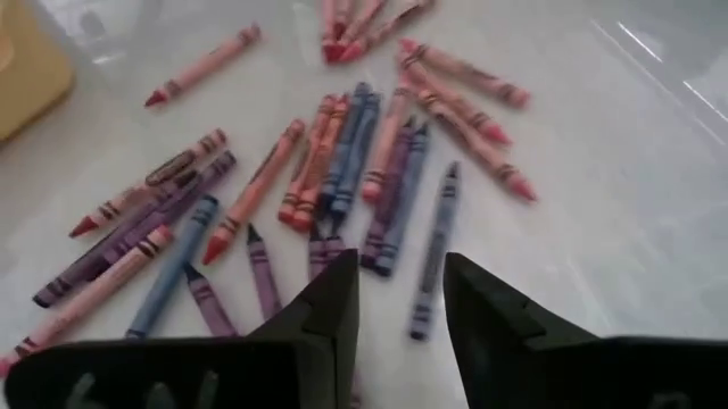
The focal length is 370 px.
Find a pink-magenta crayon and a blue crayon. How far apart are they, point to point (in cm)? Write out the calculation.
Pink-magenta crayon: pixel (229, 50), depth ≈ 25.7 cm
Blue crayon: pixel (421, 141), depth ≈ 19.7 cm
Offset across the image ≈ 14.6 cm
Depth offset = 25.7 − 19.7 = 6.0 cm
Total distance = √(offset across the image² + depth offset²) = √(14.6² + 6.0²) = 15.8 cm
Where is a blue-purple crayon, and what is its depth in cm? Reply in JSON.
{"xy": [421, 324], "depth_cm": 16.0}
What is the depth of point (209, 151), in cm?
21.1
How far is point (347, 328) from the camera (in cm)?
8.1
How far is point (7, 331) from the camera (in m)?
0.168
